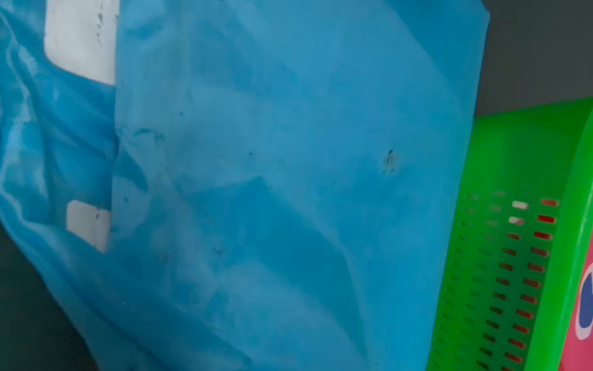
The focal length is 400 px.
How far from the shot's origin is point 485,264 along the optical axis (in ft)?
0.805

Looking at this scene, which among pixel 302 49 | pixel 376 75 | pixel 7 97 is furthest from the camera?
pixel 376 75

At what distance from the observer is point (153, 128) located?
0.122 metres

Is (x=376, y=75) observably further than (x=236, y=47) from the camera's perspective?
Yes

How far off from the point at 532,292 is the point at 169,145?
0.637 feet

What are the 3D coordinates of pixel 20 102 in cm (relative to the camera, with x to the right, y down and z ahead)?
(-8.7, -2.5, 11.3)

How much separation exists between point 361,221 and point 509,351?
0.353ft

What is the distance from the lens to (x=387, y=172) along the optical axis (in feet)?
0.655

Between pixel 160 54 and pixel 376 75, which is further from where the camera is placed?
pixel 376 75

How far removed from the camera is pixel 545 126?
0.778 feet

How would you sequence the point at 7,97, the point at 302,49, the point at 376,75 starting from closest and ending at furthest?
the point at 7,97, the point at 302,49, the point at 376,75

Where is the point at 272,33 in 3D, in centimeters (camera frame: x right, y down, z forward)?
(-1.0, -4.6, 13.9)

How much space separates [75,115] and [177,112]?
0.033 meters

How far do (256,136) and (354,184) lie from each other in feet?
0.192

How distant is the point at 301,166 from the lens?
0.503 feet

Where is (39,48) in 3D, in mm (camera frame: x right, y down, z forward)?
(-80, -40, 113)

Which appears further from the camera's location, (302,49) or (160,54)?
(302,49)

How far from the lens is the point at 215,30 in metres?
0.129

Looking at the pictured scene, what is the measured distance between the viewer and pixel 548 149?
0.232 meters

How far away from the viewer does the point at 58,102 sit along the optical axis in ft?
0.380

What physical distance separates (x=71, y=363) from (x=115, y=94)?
0.342 feet

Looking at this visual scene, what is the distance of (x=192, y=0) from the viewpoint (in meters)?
0.125

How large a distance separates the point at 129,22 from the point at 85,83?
2.2 centimetres
